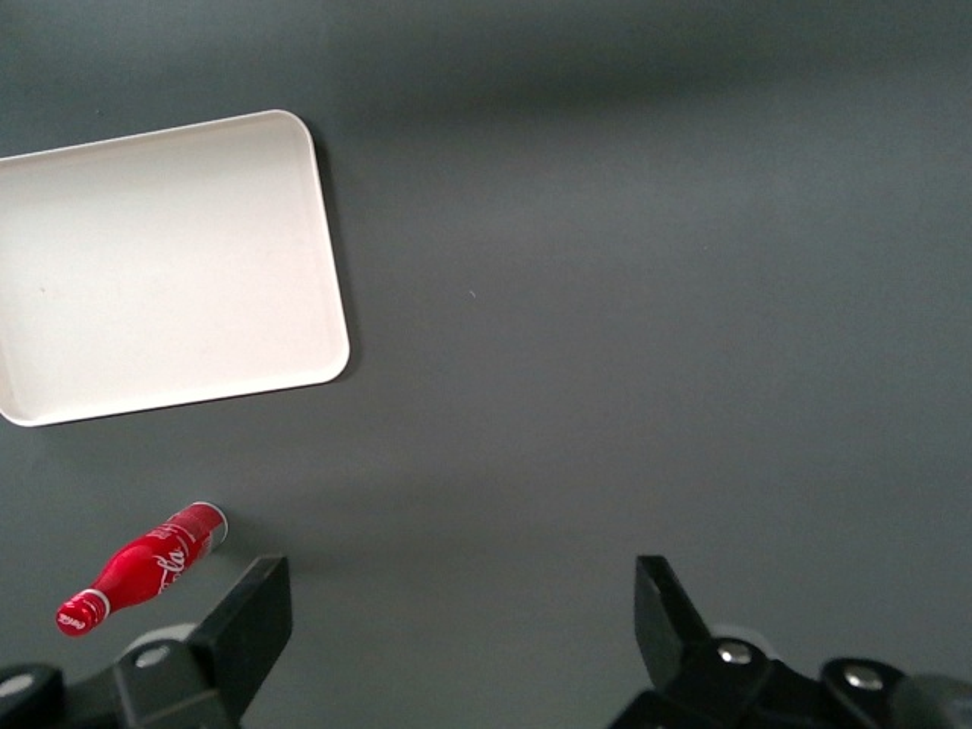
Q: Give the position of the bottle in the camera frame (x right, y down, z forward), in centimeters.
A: (-30.3, 17.4, 51.1)
